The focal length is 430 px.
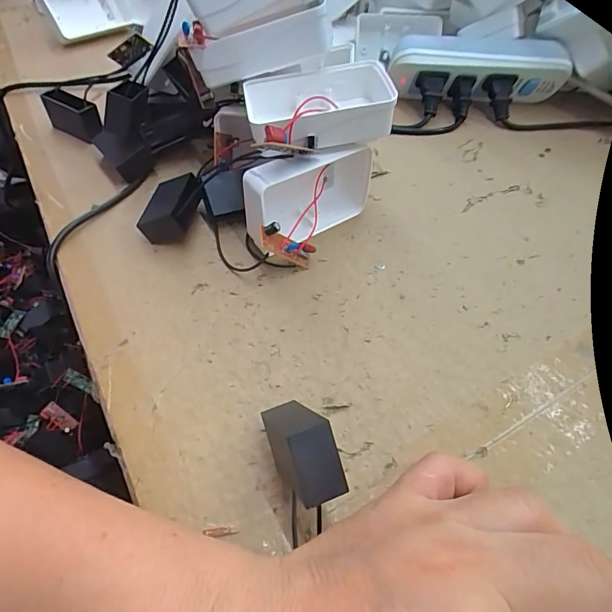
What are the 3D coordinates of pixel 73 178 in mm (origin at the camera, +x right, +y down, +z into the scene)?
(-181, -99, 338)

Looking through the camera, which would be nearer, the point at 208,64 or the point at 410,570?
the point at 410,570

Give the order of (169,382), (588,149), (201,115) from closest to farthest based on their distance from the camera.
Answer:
(169,382), (201,115), (588,149)

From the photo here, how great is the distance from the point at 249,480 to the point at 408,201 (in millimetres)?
236

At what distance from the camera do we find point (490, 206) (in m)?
0.343

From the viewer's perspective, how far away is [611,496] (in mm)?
204

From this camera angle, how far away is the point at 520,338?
0.260 m

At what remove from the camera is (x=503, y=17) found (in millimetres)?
406

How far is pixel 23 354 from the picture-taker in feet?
1.943

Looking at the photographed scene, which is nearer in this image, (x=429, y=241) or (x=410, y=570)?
(x=410, y=570)

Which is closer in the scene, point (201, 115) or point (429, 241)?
point (429, 241)

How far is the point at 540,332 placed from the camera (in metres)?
0.262

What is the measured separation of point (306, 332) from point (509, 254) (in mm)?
159

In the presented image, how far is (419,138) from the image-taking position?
402 mm

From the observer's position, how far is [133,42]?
0.329 meters

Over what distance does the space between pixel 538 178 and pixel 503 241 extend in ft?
0.327

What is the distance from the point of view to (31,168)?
13.50 inches

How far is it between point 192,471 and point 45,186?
25.2 centimetres

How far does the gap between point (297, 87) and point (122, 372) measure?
0.214 meters

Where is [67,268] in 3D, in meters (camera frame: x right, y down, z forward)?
(-0.152, -0.024, 0.278)

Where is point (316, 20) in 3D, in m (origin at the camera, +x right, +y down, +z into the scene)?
(0.006, -0.166, 0.253)

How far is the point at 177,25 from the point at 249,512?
0.976 ft

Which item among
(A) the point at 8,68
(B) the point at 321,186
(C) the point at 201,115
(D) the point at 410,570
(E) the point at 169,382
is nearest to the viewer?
(D) the point at 410,570
